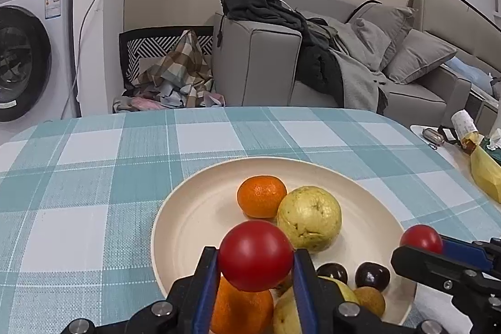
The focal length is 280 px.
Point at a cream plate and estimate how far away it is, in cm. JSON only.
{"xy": [200, 208], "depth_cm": 22.8}
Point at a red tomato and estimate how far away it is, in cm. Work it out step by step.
Pixel: (256, 254)
Endpoints: (229, 282), (281, 230)
Span in pixels = √((281 − 229)² + (282 − 230)²) = 74 px
Actual span ≈ 3.0 cm
Distance from the camera = focal length × actual span / span in pixels = 280 × 3.0 / 74 = 11.4 cm
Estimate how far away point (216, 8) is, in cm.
133.8
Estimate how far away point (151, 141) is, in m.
0.321
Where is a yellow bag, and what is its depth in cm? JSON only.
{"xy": [491, 178], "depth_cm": 47.5}
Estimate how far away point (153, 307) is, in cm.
7.7
